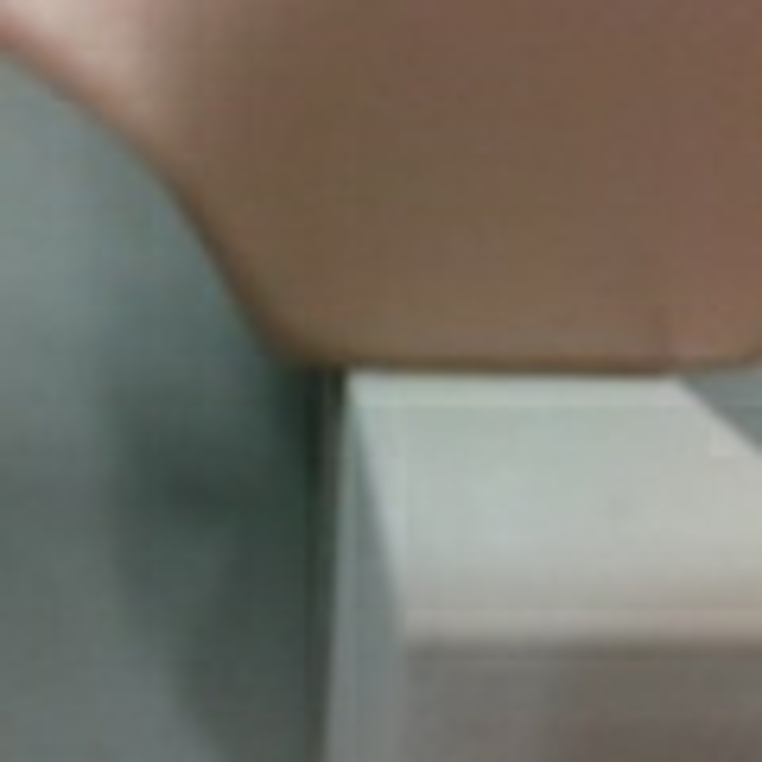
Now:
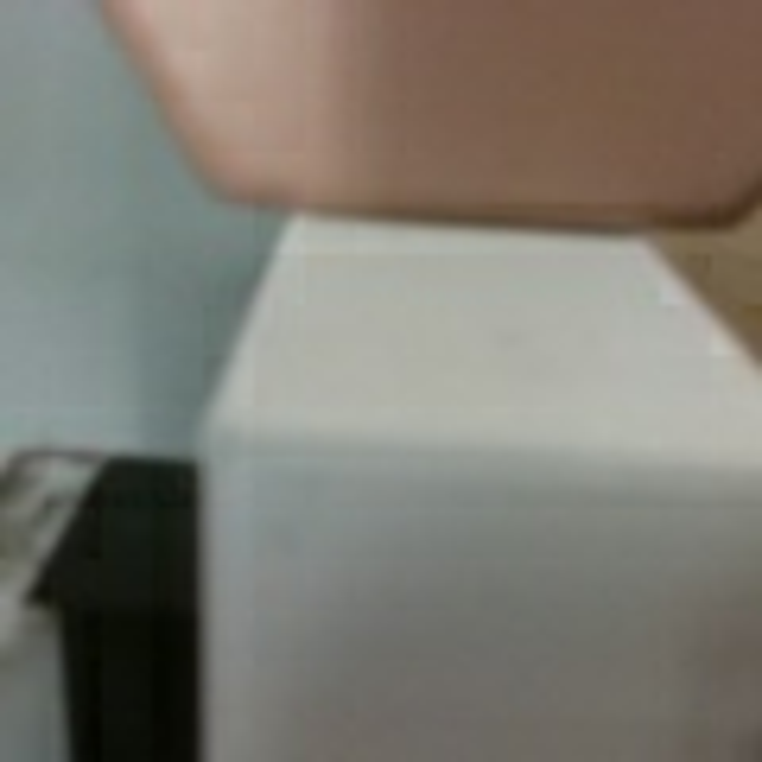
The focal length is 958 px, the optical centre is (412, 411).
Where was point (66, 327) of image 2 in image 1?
out of view
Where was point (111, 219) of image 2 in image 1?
out of view
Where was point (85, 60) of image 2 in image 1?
out of view
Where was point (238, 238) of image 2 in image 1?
out of view
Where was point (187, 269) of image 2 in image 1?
out of view
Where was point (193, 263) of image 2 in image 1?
out of view
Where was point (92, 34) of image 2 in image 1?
out of view
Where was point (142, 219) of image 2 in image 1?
out of view
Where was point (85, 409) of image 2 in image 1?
out of view
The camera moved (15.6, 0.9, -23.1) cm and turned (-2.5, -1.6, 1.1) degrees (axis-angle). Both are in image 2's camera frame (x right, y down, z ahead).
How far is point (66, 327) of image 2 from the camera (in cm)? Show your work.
In image 1: out of view, so can't triangulate
Depth by eye ≈ 30.4 cm
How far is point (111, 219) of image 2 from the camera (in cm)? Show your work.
In image 1: out of view, so can't triangulate
Depth by eye ≈ 29.3 cm
